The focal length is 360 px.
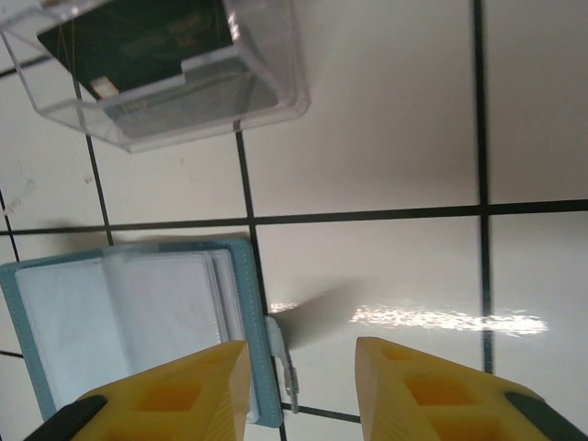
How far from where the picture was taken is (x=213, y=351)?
3.22 inches

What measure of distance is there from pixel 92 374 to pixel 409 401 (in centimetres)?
21.9

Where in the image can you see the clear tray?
(280, 83)

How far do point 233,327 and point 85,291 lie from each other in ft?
0.301

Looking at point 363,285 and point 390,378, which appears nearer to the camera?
point 390,378

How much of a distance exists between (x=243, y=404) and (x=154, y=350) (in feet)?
0.461

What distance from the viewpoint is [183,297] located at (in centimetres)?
18.8

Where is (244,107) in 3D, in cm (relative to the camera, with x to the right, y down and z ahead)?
(-2.2, -5.2, 16.1)

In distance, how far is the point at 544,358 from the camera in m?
0.136

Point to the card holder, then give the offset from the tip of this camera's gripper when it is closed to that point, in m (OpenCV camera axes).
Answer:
[139,311], offset (-0.088, 0.014, 0.108)

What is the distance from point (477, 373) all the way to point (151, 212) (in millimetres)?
176

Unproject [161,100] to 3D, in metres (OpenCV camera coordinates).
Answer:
(-0.054, -0.050, 0.147)

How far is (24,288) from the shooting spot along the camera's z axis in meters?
0.206

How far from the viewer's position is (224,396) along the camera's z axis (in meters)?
0.067

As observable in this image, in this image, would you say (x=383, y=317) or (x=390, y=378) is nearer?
(x=390, y=378)

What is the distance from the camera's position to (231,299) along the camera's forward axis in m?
0.180

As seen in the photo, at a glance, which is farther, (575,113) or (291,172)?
(291,172)

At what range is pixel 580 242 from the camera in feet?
0.406

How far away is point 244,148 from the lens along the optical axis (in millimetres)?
168
